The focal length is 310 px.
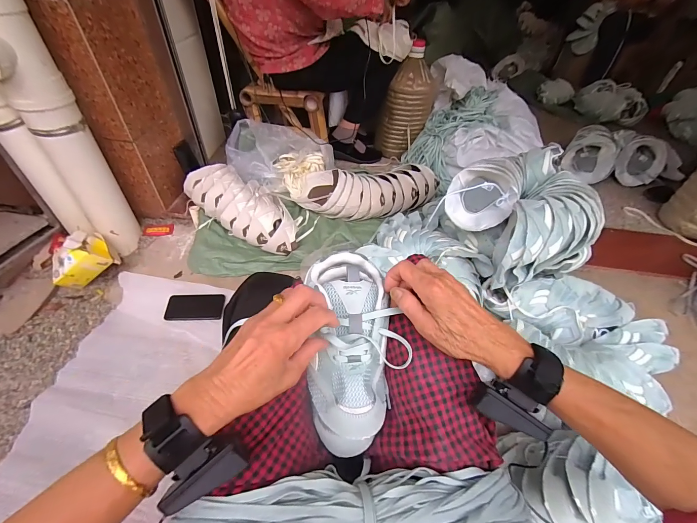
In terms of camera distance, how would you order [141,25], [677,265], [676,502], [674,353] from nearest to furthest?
[676,502] → [674,353] → [141,25] → [677,265]

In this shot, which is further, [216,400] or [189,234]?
[189,234]

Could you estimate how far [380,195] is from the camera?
987 millimetres

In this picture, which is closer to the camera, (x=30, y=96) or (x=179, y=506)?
(x=179, y=506)

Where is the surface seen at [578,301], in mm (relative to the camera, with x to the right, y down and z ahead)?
(560, 98, 746)

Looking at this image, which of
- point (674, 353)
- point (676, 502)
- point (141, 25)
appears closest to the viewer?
point (676, 502)

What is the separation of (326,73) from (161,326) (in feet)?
3.350

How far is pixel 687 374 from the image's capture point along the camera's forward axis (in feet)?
2.566

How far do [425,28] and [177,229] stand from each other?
1.824 m

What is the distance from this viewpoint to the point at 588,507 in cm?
46.5

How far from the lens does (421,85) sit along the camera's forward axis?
114.0 centimetres

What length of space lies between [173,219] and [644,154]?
1.886 m

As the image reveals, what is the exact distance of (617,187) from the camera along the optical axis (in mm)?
1264

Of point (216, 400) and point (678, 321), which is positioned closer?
point (216, 400)

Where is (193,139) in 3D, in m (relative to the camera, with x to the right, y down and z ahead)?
(-0.540, -0.423, 1.067)

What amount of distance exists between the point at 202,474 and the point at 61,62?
94.9 cm

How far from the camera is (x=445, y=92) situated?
4.251 ft

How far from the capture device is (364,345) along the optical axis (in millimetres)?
359

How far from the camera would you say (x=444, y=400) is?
1.115 ft

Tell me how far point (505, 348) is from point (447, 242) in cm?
55.9

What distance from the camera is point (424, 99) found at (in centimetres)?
118.8

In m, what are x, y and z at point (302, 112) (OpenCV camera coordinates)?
(-0.164, -0.529, 1.089)

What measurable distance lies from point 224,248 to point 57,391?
0.512 metres
